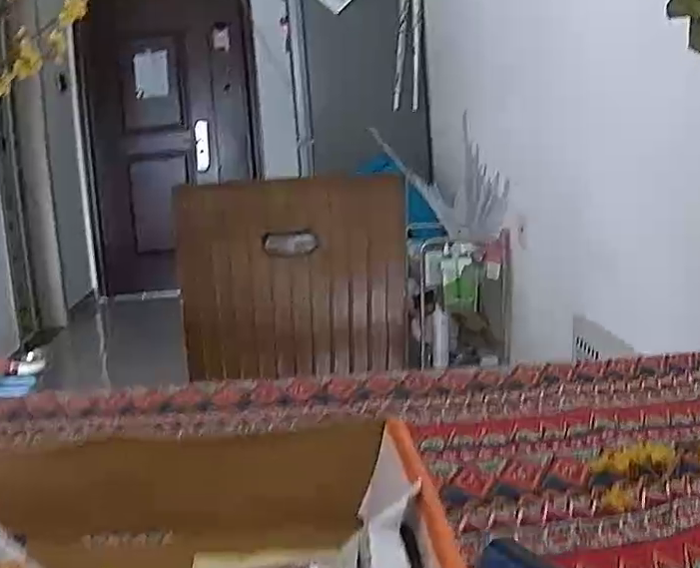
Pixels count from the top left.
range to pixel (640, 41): 120.2 cm.
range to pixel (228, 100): 471.5 cm.
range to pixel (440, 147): 291.3 cm.
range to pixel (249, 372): 125.4 cm.
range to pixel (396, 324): 124.9 cm.
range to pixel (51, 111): 396.0 cm.
